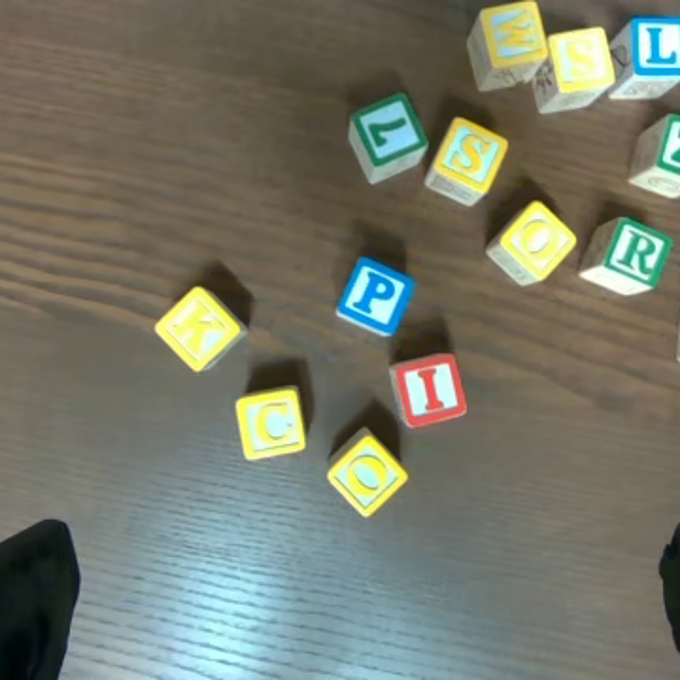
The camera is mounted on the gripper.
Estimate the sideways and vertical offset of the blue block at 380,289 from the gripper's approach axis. Go 0.8cm to the right and 3.7cm down.
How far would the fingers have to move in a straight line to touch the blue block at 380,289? Something like 21.1cm.
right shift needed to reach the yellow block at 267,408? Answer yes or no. No
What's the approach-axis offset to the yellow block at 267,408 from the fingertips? About 17.9cm.
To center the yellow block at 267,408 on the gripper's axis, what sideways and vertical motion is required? It's 4.6cm to the left and 8.7cm down.
